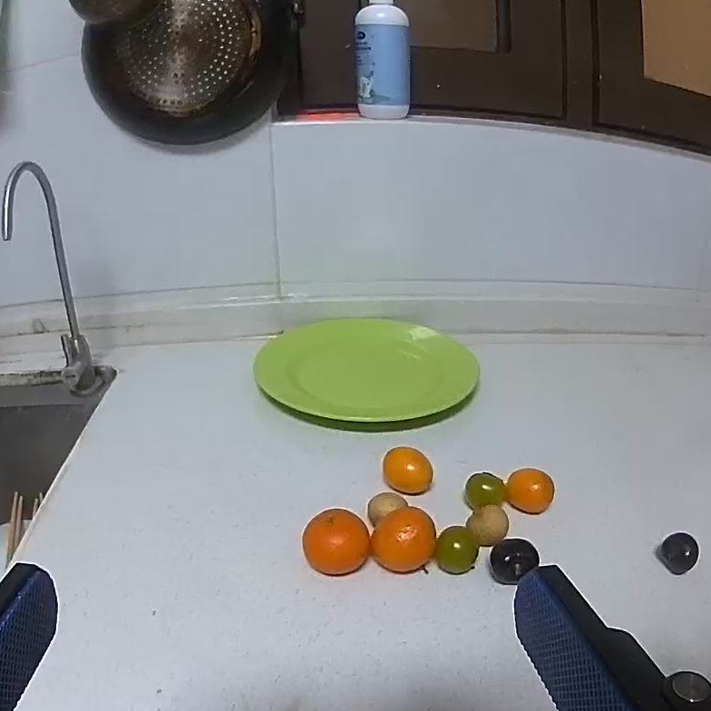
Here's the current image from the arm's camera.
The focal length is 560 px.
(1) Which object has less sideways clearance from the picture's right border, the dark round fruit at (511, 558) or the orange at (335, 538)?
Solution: The dark round fruit
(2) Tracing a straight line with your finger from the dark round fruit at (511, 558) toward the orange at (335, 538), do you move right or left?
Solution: Left
